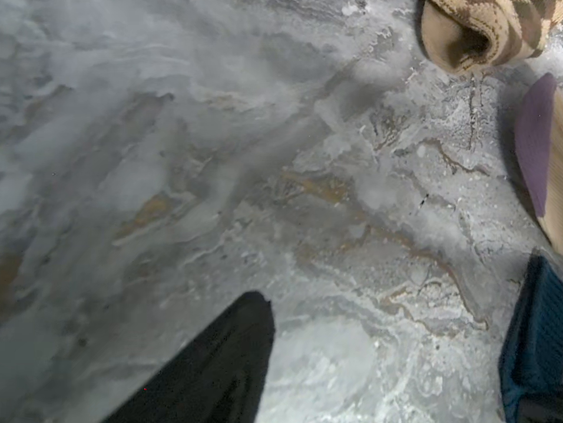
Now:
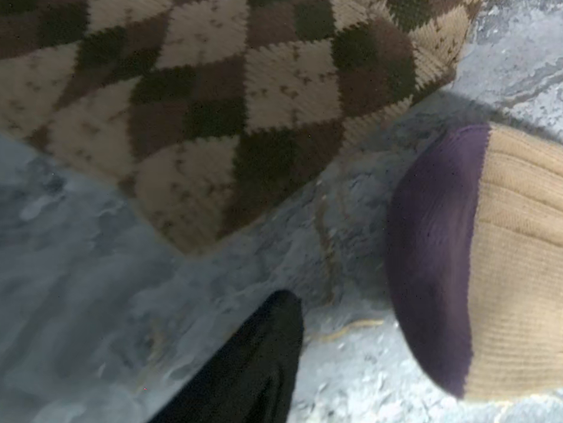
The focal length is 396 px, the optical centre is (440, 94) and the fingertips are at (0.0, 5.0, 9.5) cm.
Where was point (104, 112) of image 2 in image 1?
out of view
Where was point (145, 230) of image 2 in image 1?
[397, 56]
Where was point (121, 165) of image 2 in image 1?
[460, 1]
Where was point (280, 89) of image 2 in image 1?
[503, 9]
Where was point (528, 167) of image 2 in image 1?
[561, 119]
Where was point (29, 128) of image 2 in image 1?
out of view
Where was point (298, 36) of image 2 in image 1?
out of view
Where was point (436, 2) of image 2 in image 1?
[547, 11]
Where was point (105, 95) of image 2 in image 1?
out of view
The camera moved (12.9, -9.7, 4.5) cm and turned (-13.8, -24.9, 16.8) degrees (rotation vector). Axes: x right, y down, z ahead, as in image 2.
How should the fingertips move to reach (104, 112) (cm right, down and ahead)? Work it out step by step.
In image 1: out of view, so can't triangulate
Depth ≈ 9.2 cm
Right of the camera = (x − centre x) × depth ÷ focal length = (104 − 440) × 9.2 ÷ 396 = -7.8 cm
Down from the camera = (y − centre y) × depth ÷ focal length = (112 − 94) × 9.2 ÷ 396 = 0.4 cm
From the fingertips = (right, down, depth) − fingertips = (-7.8, 0.4, 9.2) − (0.0, 5.0, 9.5) = (-7.8, -4.6, -0.3) cm
Between the fingers? no
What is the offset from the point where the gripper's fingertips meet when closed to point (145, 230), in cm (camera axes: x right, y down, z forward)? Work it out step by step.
In image 1: (397, 56)
Lens distortion: small
With the camera's turn undone = (397, 56) rotated by (13.8, 24.9, -16.8) degrees = (549, -60)
Disparity in x = 549 − 145 = 404 px
Pixels from centre = 549 − 440 = 109 px
Depth = (focal length × move right − pixels from centre × move ahead) ÷ disparity = (396 × 12.9 − 109 × 4.5) ÷ 404 = (5108.4 − 490.5) ÷ 404 = 4617.9 ÷ 404 = 11.4 cm
Right of the camera ≈ -8.5 cm
Down from the camera ≈ 3.7 cm
From the fingertips = (right, down, depth) − fingertips = (-8.5, 3.7, 11.4) − (0.0, 5.0, 9.5) = (-8.5, -1.3, 1.9) cm
Between the fingers? no
